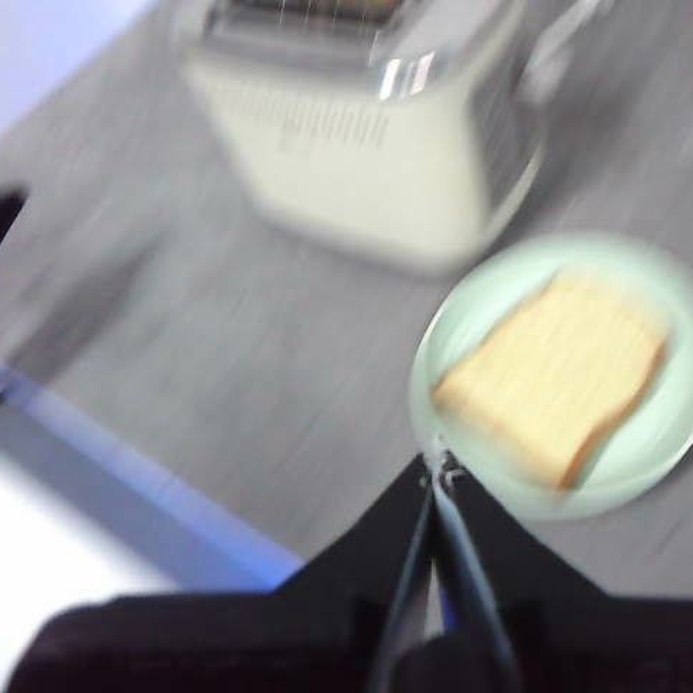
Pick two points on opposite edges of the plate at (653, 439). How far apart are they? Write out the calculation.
Real span ≈ 19.5 cm
Opposite edges: (456, 286), (685, 452)
Apparent span = √((685 − 456)² + (452 − 286)²) = 283 px
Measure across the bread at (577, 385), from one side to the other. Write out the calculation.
Real span ≈ 10.8 cm
Opposite edges: (501, 321), (620, 421)
Apparent span = √((620 − 501)² + (421 − 321)²) = 155 px
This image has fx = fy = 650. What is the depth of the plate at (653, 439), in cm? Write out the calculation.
Distance = focal length × real span / apparent span = 650 × 19.5 / 283 = 44.8 cm
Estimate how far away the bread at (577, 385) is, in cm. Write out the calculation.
Distance = focal length × real span / apparent span = 650 × 10.8 / 155 = 45.3 cm
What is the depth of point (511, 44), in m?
0.418
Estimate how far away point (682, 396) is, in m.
0.428
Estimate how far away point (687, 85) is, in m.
0.596
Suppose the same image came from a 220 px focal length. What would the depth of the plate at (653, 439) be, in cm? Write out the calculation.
Distance = focal length × real span / apparent span = 220 × 19.5 / 283 = 15.2 cm
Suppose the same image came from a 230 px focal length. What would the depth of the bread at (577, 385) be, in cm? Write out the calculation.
Distance = focal length × real span / apparent span = 230 × 10.8 / 155 = 16.0 cm
